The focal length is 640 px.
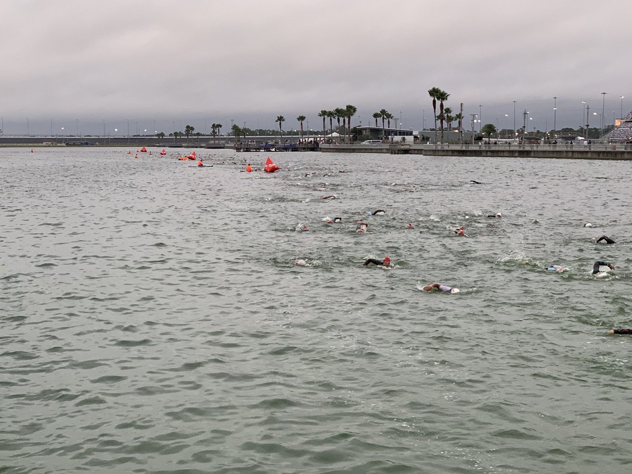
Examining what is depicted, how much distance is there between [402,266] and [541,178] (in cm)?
4424

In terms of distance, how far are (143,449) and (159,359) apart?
120 inches

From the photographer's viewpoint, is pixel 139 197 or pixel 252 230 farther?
pixel 139 197

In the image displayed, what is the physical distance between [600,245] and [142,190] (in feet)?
110

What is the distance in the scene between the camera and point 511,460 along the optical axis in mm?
6910

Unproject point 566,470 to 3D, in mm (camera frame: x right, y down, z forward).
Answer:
(2615, 2439, 6695)

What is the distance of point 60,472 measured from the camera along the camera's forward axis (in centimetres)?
666

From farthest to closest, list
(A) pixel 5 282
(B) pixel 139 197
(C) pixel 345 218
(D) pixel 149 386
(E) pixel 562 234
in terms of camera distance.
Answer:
(B) pixel 139 197 → (C) pixel 345 218 → (E) pixel 562 234 → (A) pixel 5 282 → (D) pixel 149 386

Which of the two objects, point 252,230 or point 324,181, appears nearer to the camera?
point 252,230

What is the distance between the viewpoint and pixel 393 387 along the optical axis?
8.87 m

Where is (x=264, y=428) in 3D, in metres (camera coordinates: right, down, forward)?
(-0.62, 2.30, 7.70)

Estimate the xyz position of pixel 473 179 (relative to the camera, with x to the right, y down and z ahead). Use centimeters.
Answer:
(1382, -501, 5619)

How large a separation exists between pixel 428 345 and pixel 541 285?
554 centimetres

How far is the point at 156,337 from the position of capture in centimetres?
1128

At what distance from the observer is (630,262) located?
58.1 feet

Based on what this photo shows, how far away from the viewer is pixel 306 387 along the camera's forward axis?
29.2 ft

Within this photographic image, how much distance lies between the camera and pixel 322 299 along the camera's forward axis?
1374cm

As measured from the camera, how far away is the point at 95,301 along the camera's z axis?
1386 centimetres

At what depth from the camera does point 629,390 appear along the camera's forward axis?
8.84m

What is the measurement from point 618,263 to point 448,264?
4.62 metres

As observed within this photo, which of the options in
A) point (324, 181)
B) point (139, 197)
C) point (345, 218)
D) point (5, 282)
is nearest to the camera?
point (5, 282)

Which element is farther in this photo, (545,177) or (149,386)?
(545,177)

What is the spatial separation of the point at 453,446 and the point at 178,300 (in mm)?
8101
